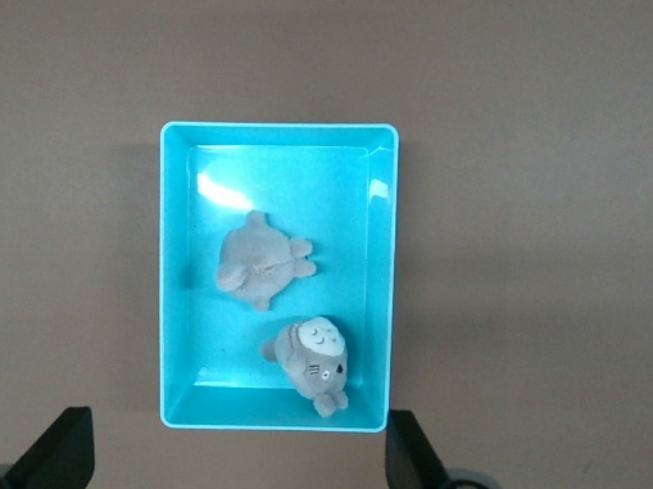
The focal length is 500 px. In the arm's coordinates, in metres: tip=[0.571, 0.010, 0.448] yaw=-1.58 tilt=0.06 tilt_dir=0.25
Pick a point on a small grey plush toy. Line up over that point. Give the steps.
Small grey plush toy: at (311, 348)
Where the gripper would land: (267, 294)
Gap right in the image ≈ 0.047 m
Gap up in the image ≈ -0.061 m
Image right, in the arm's axes = (cos(yaw), sin(yaw)) = (cos(-1.58), sin(-1.58)) = (-0.009, -1.000)
Image up, in the arm's axes = (-sin(yaw), cos(yaw)) = (1.000, -0.009)
Move = gap right × image right + gap up × image up = 0.047 × (-0.009, -1.000) + (-0.061) × (1.000, -0.009) = (-0.061, -0.046) m
Goal = tip + move = (0.571, 0.010) + (-0.061, -0.046) = (0.510, -0.036) m
Length of the move = √((-0.061)² + (-0.046)²) = 0.076 m
Lined up already (within 0.02 m)? 0.076 ≥ 0.02, so no
